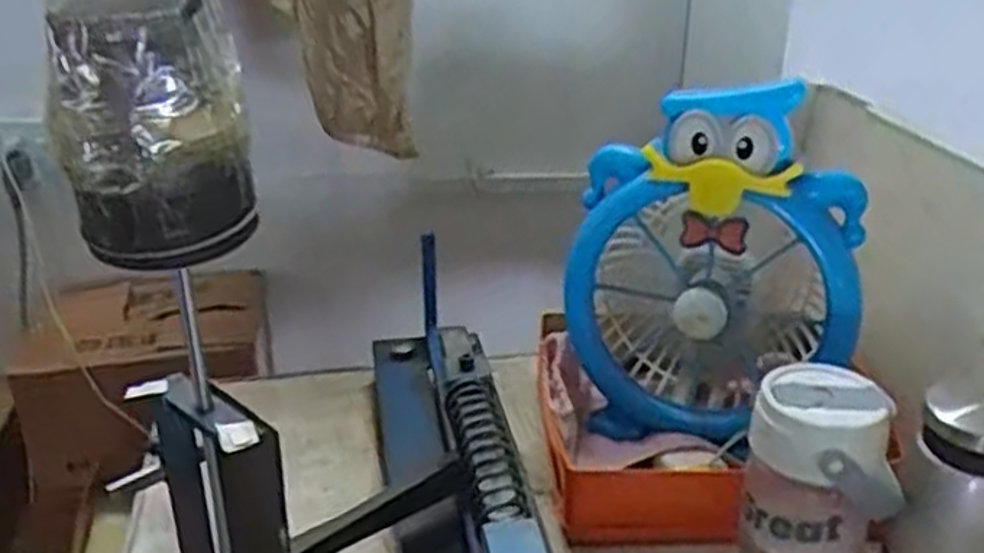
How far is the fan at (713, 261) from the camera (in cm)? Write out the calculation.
Opposite edges: (713, 89), (716, 443)
True span ≈ 28.8 cm
Span in the image = √((716 - 713)² + (443 - 89)²) = 354 px
Focal length ≈ 960 px
Depth = focal length · true span / span in the image = 960 · 28.8 / 354 = 78.1 cm
